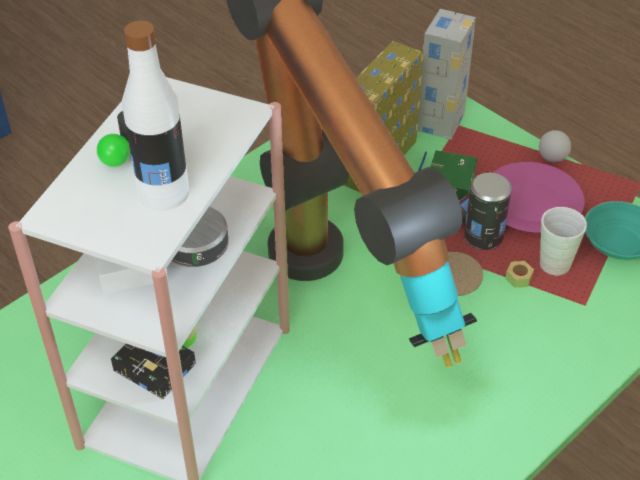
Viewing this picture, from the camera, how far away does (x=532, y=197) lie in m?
1.92

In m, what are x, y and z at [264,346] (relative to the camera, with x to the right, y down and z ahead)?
(-0.085, 0.163, 1.692)

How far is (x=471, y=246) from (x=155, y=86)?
2.711 feet

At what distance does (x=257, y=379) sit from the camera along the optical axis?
166.0 cm

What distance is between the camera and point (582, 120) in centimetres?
346.9

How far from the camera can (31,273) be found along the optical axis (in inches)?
51.32

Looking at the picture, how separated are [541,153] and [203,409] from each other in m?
0.78

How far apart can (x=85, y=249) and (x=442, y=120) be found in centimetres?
94.2

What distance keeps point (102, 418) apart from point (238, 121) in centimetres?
51.2

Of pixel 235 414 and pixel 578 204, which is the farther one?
pixel 578 204

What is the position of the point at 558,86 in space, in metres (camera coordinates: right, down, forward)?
(0.775, -0.499, 3.587)

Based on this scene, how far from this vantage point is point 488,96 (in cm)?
355.4

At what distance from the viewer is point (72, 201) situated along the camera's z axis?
4.207ft

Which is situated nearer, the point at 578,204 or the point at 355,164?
the point at 355,164

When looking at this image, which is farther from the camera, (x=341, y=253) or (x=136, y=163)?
(x=341, y=253)

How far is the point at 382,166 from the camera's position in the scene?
1.41 meters

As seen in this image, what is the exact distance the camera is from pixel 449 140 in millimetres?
2030
